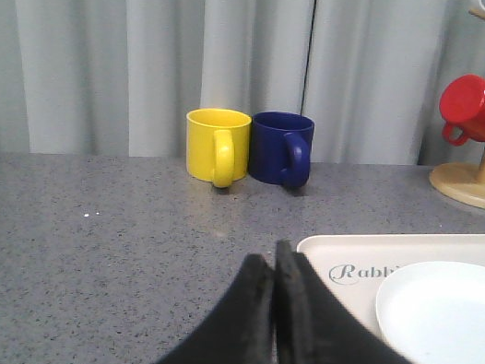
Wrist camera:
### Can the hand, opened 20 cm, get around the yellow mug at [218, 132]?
yes

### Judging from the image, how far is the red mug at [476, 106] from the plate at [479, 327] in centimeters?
28.4 cm

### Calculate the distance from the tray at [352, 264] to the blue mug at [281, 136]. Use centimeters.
20.7 cm

